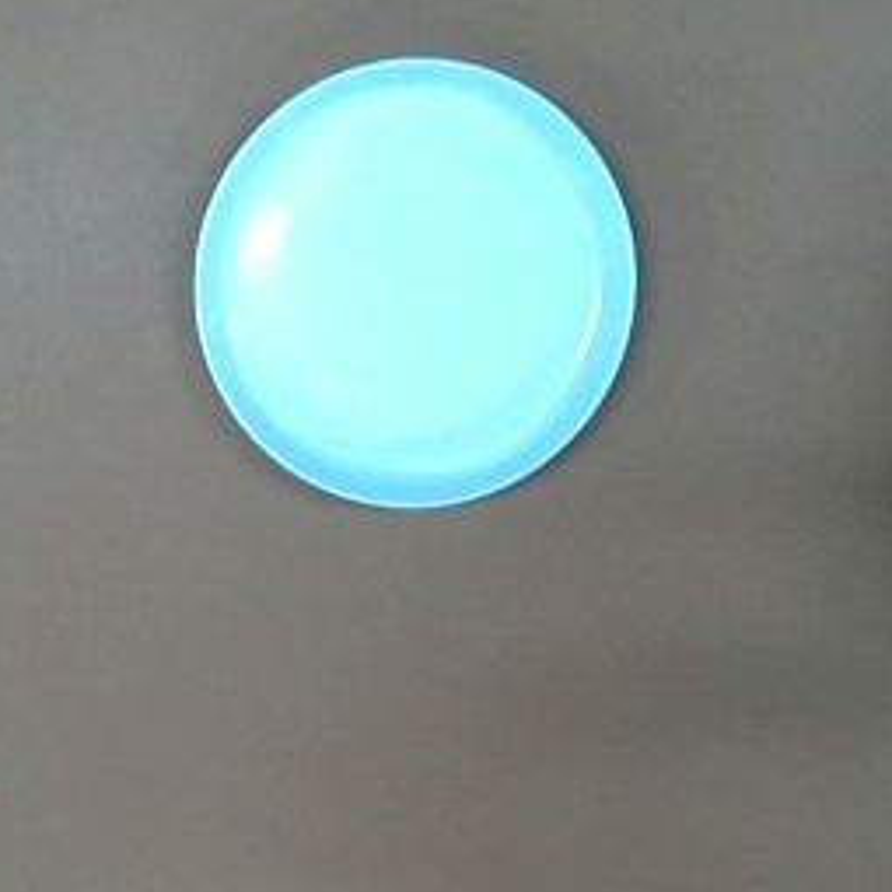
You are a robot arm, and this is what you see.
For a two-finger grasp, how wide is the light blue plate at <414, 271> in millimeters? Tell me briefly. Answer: Looks like 185 millimetres.
